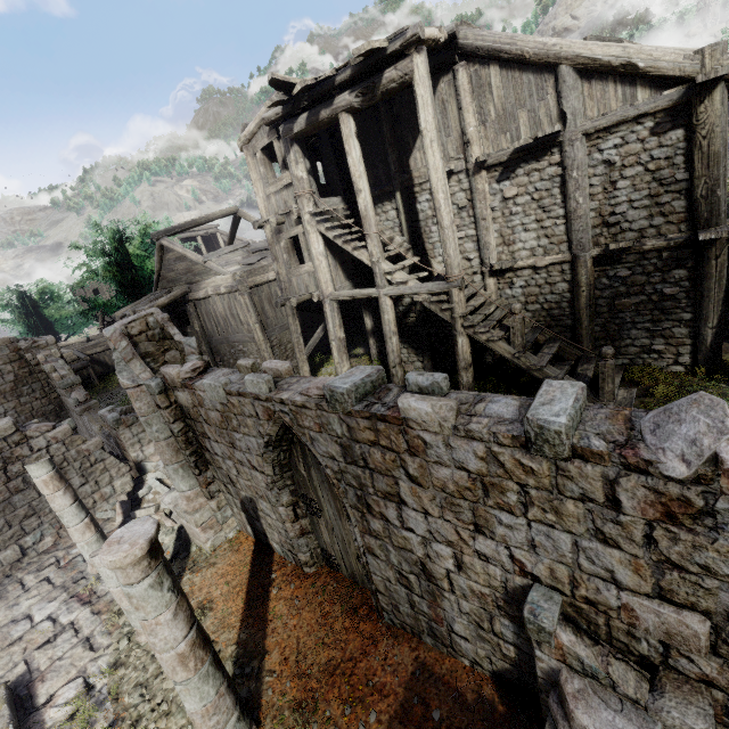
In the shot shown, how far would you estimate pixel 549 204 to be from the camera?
956cm

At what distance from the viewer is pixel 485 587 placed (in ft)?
14.3

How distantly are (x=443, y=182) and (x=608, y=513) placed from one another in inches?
318

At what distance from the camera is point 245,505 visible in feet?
27.2

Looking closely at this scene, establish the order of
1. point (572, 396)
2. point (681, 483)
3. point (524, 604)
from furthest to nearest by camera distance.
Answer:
point (524, 604)
point (572, 396)
point (681, 483)

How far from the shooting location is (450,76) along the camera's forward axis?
31.9ft

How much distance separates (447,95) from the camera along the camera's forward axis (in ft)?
32.6

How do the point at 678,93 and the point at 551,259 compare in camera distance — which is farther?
the point at 551,259

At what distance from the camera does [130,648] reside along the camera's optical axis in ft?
23.8

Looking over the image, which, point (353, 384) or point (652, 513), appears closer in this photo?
point (652, 513)

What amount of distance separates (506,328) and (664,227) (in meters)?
4.05

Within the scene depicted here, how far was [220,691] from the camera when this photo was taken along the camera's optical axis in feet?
15.5

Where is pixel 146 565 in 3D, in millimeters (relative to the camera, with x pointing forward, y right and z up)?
(4016, -2403, -2215)

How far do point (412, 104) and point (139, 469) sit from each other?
1460cm

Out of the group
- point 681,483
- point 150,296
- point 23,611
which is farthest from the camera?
point 150,296

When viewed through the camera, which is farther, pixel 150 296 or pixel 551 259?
pixel 150 296

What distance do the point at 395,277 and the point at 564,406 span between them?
7985 mm

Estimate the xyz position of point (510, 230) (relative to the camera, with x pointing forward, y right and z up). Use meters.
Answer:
(10.35, 4.16, 3.80)

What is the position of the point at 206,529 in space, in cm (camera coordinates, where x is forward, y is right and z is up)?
(889, -385, -401)

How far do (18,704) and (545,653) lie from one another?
374 inches

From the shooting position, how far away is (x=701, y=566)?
275 cm

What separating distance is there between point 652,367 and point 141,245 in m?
32.6

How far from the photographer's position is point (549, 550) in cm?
360
